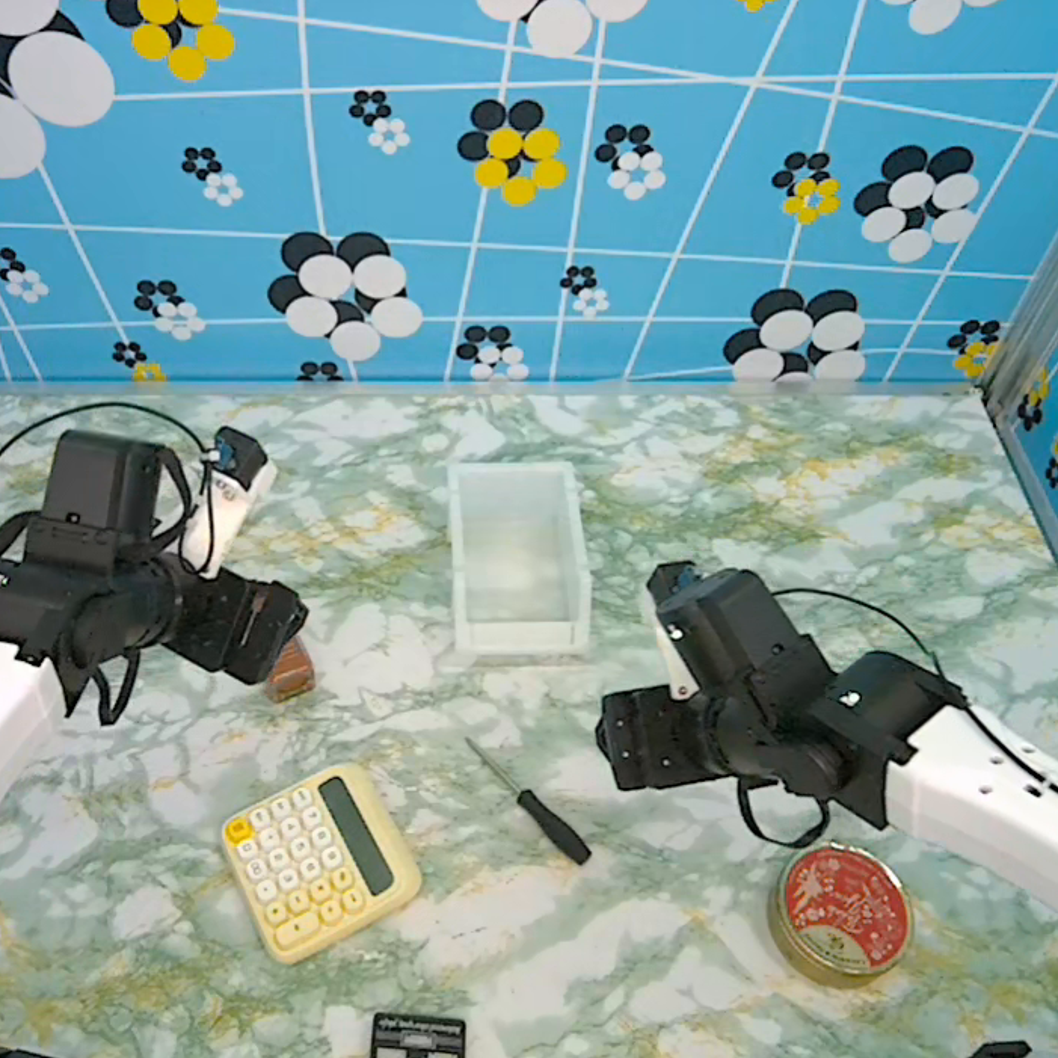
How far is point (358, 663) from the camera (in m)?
1.01
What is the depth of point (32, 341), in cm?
122.3
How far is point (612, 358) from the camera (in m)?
1.25
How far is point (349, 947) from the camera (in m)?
0.85
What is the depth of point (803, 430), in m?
1.19
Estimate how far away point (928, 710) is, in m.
0.57
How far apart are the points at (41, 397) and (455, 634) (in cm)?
55.7
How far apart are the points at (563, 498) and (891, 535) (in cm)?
33.7
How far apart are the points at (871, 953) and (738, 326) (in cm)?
65.8
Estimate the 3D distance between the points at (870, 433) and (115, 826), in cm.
85.4
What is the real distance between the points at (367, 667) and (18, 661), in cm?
51.1
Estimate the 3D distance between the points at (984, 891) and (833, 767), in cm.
41.7
